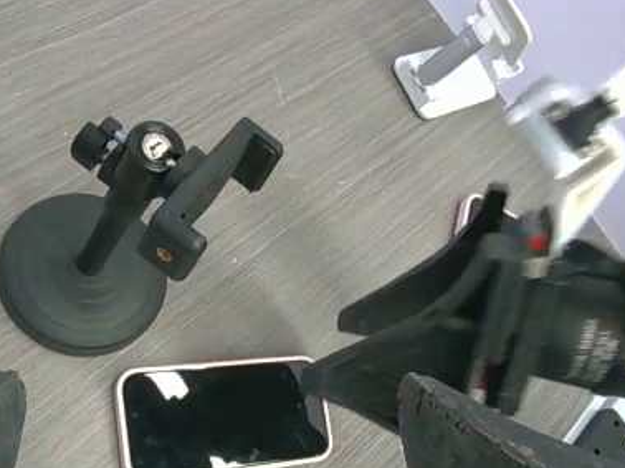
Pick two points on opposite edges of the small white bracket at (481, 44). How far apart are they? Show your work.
True size ≈ 11.6 cm
Opposite edges: (413, 106), (519, 11)
Apparent size = √((519 - 413)² + (106 - 11)²) = 142 px
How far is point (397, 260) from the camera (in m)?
0.544
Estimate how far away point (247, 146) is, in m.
0.284
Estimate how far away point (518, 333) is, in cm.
27.0
